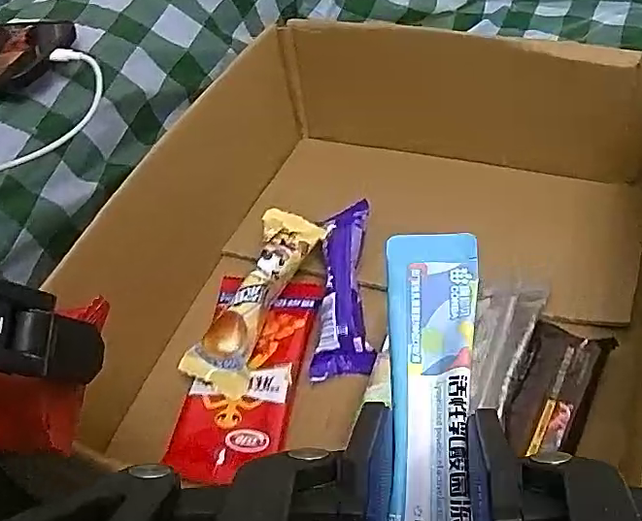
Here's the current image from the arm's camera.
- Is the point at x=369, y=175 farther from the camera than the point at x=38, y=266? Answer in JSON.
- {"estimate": true}
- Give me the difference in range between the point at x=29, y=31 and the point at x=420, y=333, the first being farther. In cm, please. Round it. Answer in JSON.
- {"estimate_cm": 31}
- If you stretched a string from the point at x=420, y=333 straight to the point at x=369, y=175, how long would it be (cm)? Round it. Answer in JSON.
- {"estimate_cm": 36}
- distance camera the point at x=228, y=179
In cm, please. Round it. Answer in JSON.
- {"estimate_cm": 47}
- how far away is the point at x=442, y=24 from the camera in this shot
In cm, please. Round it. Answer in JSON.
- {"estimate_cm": 70}
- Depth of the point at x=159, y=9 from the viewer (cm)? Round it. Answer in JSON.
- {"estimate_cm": 54}
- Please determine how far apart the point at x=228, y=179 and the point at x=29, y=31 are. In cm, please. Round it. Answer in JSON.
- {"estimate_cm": 19}
